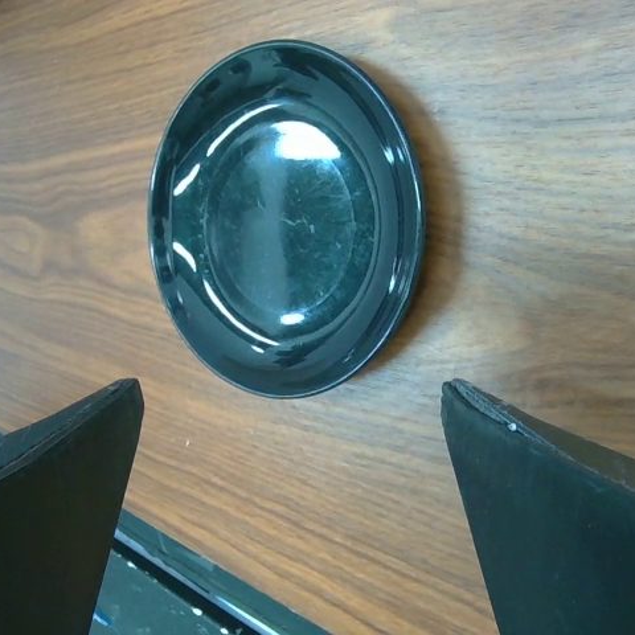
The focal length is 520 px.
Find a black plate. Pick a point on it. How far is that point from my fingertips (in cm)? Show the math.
Where the fingertips would meet: pixel (288, 388), depth ≈ 14.9 cm
Black plate: pixel (287, 201), depth ≈ 23.2 cm
Forward = object depth - fingertip depth = 23.2 - 14.9 = 8.3 cm
Right of the fingertips ≈ -0.1 cm
Down from the fingertips ≈ -7.3 cm
Total distance = sqrt(forward^2 + right^2 + down^2) = sqrt(8.3^2 + (-0.1)^2 + (-7.3)^2) = 11.1 cm
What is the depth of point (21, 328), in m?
0.412
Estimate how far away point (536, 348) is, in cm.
18.2
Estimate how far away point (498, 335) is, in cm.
18.9
